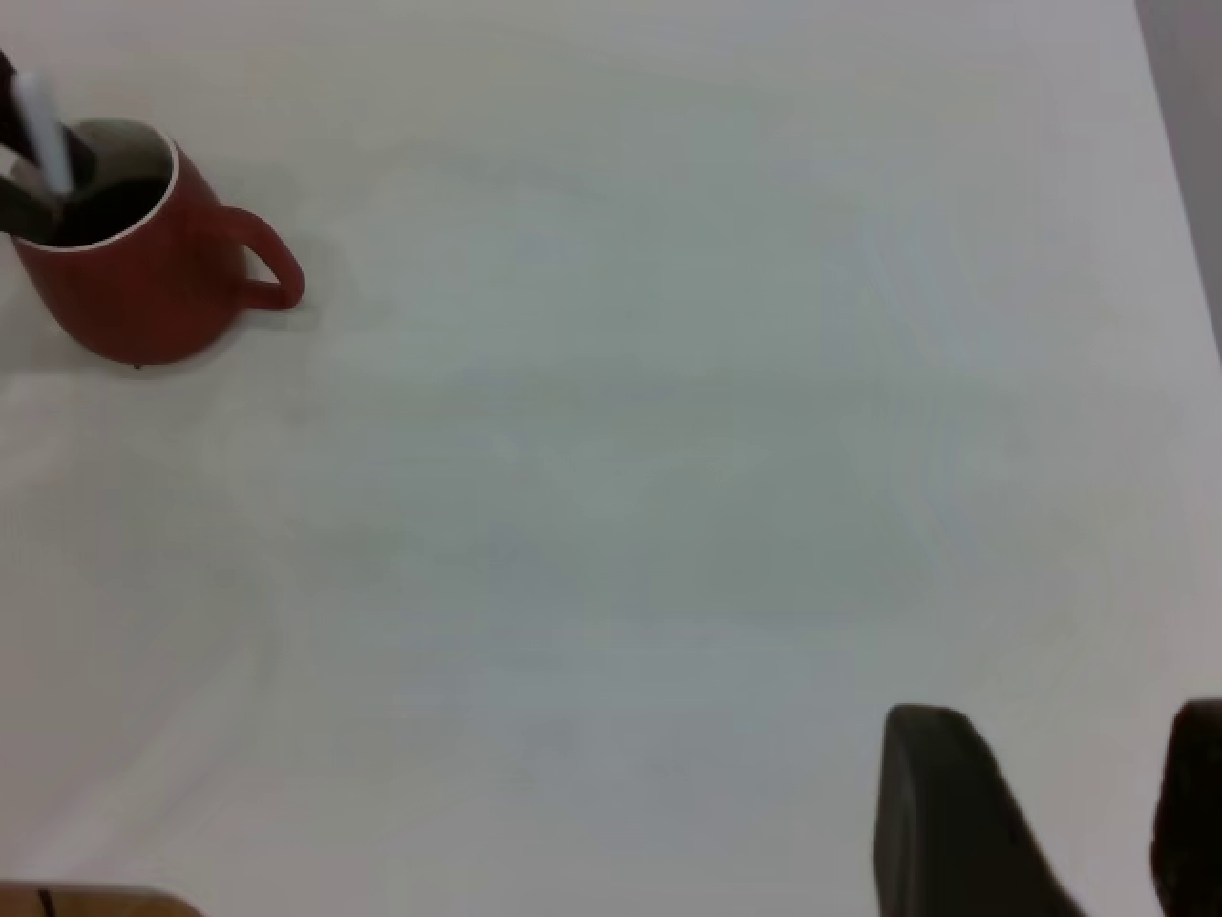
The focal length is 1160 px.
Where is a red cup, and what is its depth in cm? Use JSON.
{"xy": [146, 295], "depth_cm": 51.8}
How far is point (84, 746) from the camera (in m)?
0.478
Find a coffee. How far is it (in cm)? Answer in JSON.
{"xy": [96, 218], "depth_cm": 54.1}
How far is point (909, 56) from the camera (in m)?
0.658
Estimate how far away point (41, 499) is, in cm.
53.3
